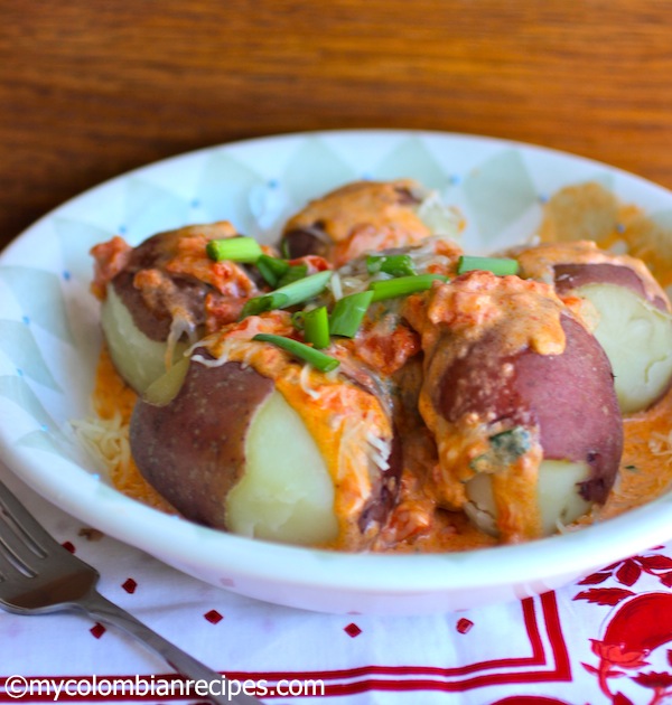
is the sliced green onion located at (x=288, y=294) closer than 20 inches to the camera
Yes or no?
Yes.
How far back from the lens is the point at (x=361, y=195)?
~15.1 inches.
Compute the depth of the red skinned potato located at (x=516, y=404) in camera coordinates.
~11.2 inches.
distance the sliced green onion located at (x=288, y=294) and the red skinned potato located at (x=516, y=404)
~2.7 inches.
Now determine: the point at (x=529, y=313) or the point at (x=44, y=354), which is farther from the camera?
The point at (x=44, y=354).
Looking at this photo, what's the depth of the point at (x=520, y=506)?
~11.3 inches.
If you stretched a string from the point at (x=520, y=506) straight to the point at (x=361, y=195), how long would it be?
~5.2 inches.
